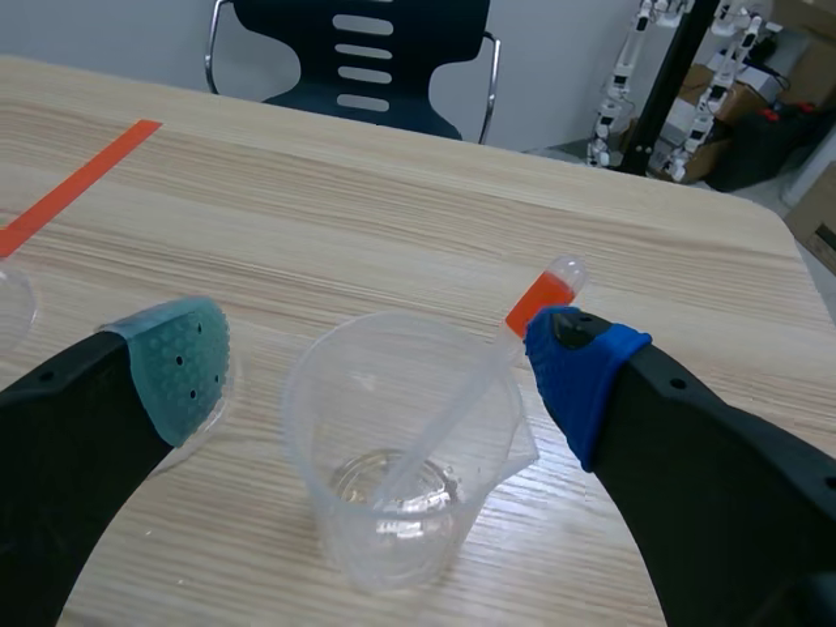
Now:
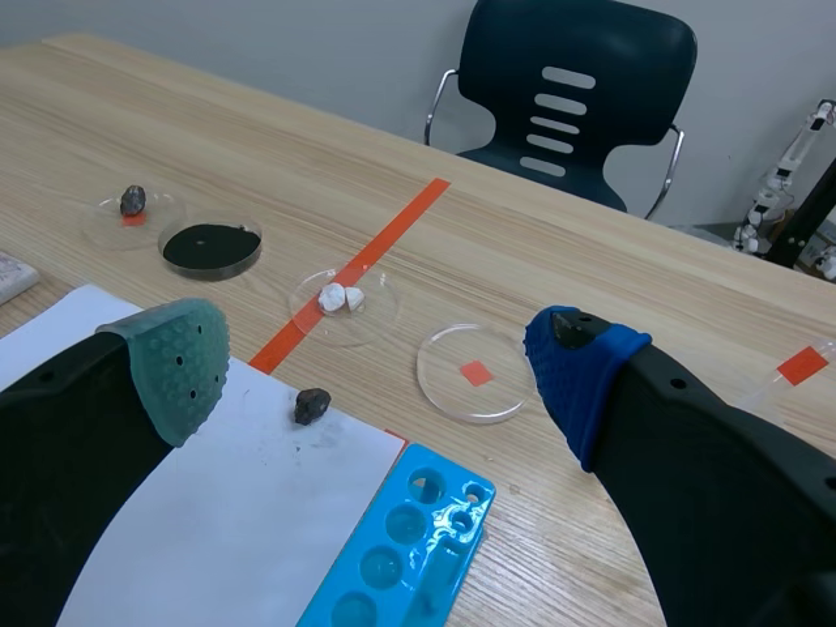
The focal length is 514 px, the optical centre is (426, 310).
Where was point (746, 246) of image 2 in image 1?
[599, 160]
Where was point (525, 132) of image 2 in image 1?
[335, 64]
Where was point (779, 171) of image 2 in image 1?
[616, 79]
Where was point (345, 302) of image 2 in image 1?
out of view
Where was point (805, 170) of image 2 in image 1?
[639, 74]
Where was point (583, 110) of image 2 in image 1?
[389, 29]
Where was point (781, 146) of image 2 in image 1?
[613, 53]
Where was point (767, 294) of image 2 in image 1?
[574, 203]
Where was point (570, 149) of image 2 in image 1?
[388, 78]
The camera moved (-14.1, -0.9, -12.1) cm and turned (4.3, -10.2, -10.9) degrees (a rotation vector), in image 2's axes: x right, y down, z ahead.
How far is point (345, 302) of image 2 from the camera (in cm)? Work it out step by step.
Same point in image 1: out of view, so can't triangulate
Depth by eye ~ 43.0 cm
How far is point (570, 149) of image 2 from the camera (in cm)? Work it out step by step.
Same point in image 1: (388, 78)
Lens distortion: small
Corrected for the turn = (388, 78) rotated by (-4.3, 10.2, 10.9) degrees = (519, 127)
Parallax in x = 519 - 570 = -51 px
Pixels from centre = 519 - 426 = 93 px
Depth = (focal length * move right - pixels from centre * move ahead) / parallax = (514 * (-14.1) - 93 * (-12.1)) / (-51) = (-7247.4 - (-1125.3)) / (-51) = -6122.1 / (-51) = 120.0 cm
